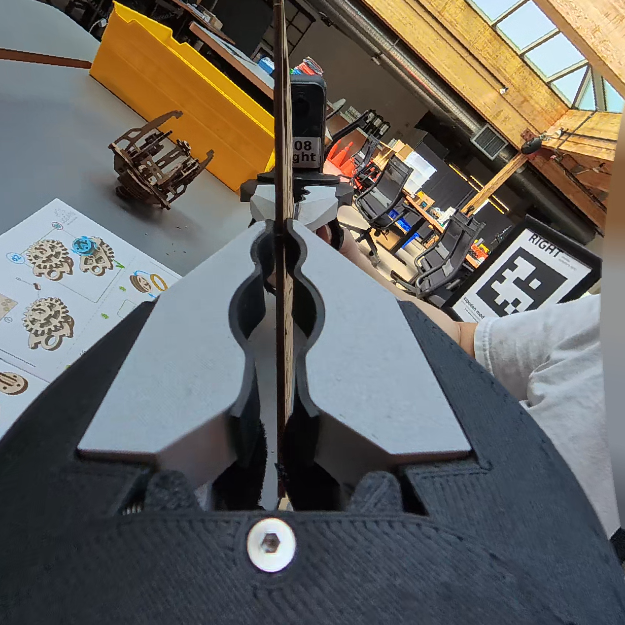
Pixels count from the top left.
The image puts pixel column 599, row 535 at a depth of 6.2 centimetres.
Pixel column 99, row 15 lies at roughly 286.0 centimetres from the camera.
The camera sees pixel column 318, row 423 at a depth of 7.3 centimetres.
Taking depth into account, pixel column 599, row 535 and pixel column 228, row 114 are 58.3 centimetres apart.
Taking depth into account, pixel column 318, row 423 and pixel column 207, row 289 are 4.4 centimetres apart.
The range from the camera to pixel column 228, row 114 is 53.2 centimetres.
